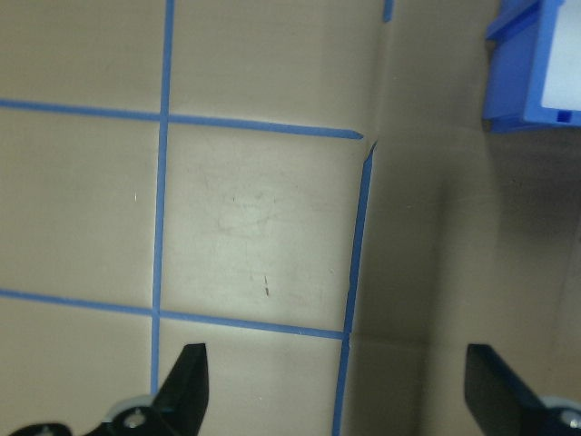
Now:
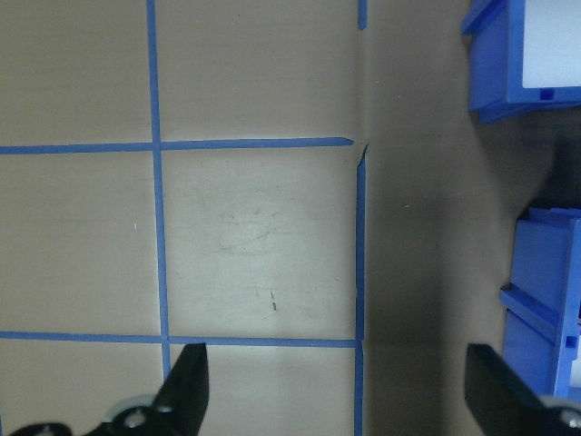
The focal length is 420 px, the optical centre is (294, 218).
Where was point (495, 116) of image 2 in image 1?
[508, 127]
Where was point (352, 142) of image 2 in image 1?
[362, 136]
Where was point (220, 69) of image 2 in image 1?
[236, 47]
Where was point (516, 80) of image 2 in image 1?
[536, 96]
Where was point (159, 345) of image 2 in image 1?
[149, 318]
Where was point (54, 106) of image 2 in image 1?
[63, 66]
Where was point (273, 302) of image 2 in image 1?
[266, 287]
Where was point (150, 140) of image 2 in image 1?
[158, 110]
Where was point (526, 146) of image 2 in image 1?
[535, 160]
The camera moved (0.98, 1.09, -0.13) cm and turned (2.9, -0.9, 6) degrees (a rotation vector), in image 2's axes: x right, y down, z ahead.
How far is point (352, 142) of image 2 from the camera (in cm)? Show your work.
Match in image 1: (362, 136)
Lens distortion: small
With the camera's turn undone = (362, 136) rotated by (-2.9, 0.9, -6) degrees = (360, 151)
Parallax in y = 151 - 142 = 9 px, too small to triangulate
Depth by eye ≈ 47.6 cm
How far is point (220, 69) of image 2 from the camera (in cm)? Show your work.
Match in image 1: (236, 47)
Lens distortion: small
With the camera's turn undone = (236, 47) rotated by (-2.9, 0.9, -6) degrees = (228, 78)
Parallax in y = 78 - 69 = 9 px, too small to triangulate
Depth by eye ≈ 48.3 cm
